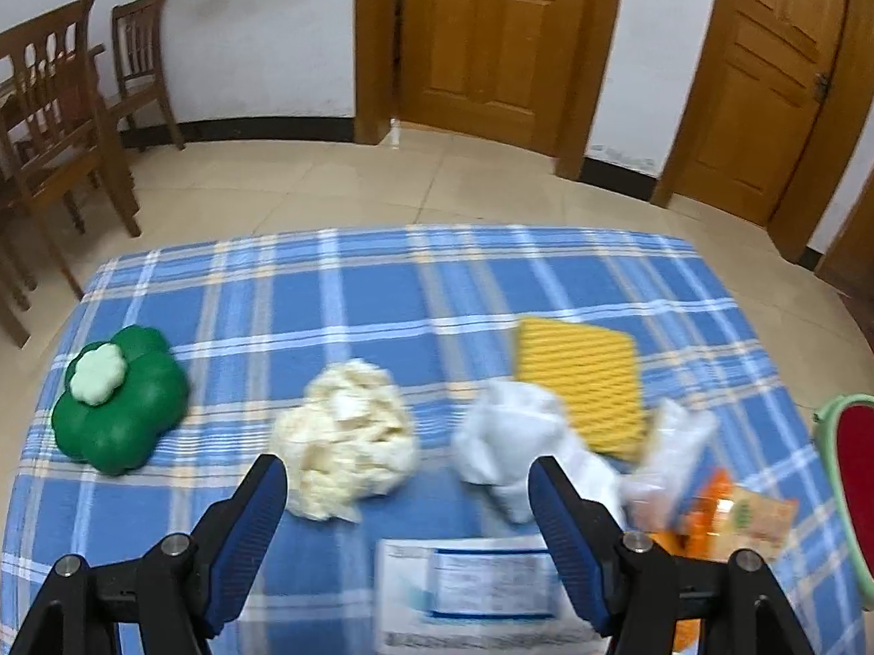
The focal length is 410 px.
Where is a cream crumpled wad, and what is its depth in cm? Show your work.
Pixel: (351, 440)
Edges: (301, 401), (384, 494)
Apparent span = √((384 - 301)² + (494 - 401)²) = 125 px
Actual span ≈ 5.3 cm
Depth = focal length × actual span / apparent span = 410 × 5.3 / 125 = 17.4 cm
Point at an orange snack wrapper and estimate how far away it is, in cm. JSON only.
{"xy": [739, 514], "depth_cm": 13.1}
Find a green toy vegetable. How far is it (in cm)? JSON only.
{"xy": [120, 400], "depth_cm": 17.9}
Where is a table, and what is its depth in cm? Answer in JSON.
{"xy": [351, 273], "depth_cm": 28.0}
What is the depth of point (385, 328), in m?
0.25
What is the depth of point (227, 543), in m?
0.07
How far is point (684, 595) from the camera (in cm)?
5.9
